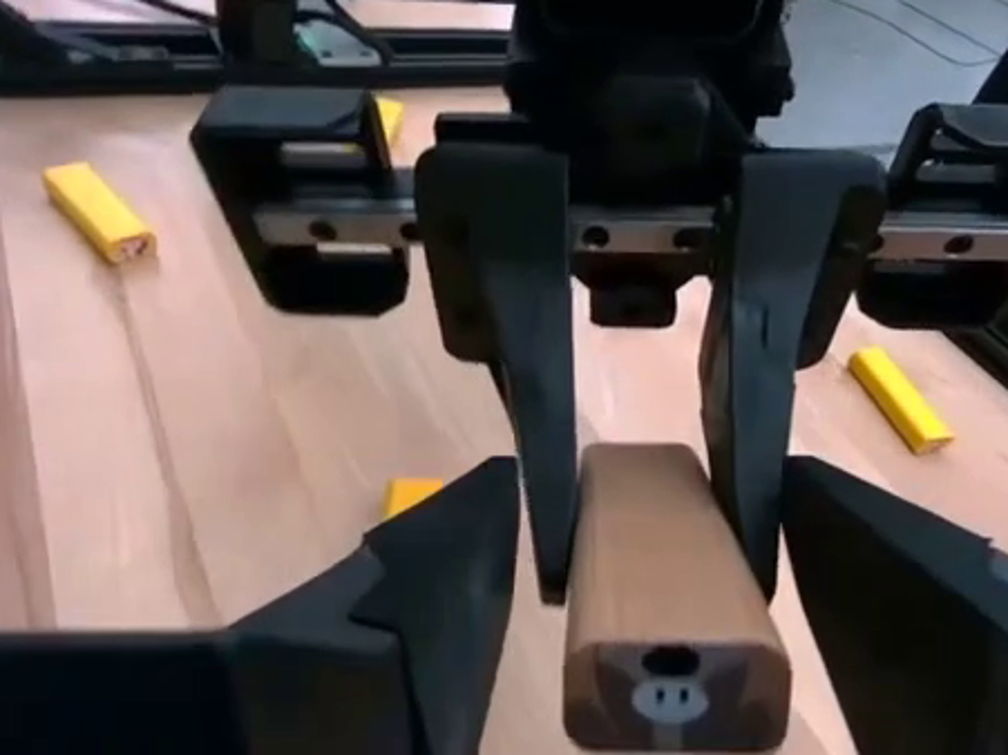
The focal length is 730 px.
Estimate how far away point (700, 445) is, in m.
0.383
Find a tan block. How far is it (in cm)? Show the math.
Location: (667, 577)
Endpoints: (569, 595), (764, 598)
Span in the image = sqrt((764 - 569)**2 + (598 - 595)**2) = 195 px
Physical span ~ 2.2 cm
Depth = focal length * physical span / span in the image = 730 * 2.2 / 195 = 8.2 cm
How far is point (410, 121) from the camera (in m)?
0.552
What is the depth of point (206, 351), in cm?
34.7
